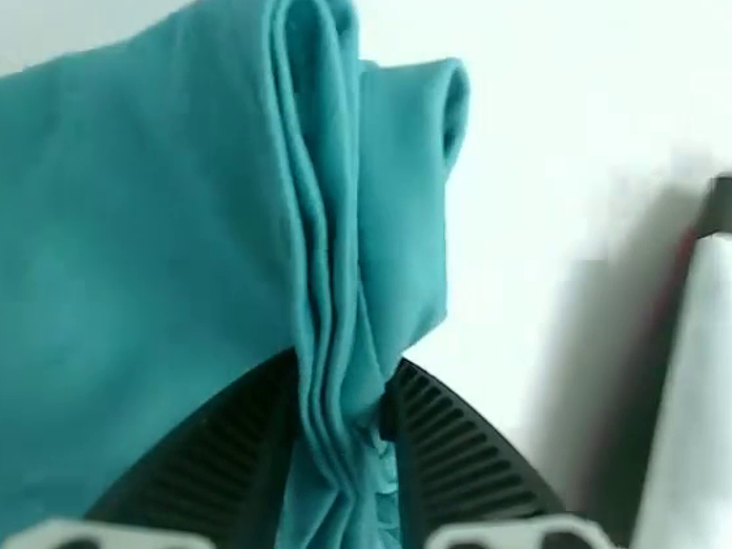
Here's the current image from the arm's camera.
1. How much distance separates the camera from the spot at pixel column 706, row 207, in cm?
18.6 centimetres
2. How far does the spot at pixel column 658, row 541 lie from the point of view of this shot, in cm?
16.4 centimetres
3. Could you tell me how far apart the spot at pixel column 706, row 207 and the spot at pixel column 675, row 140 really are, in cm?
2.6 centimetres
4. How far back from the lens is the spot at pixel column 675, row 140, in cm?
19.7 centimetres
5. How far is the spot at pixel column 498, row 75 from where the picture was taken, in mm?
191 millimetres
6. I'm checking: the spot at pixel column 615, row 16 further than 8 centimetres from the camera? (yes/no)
yes
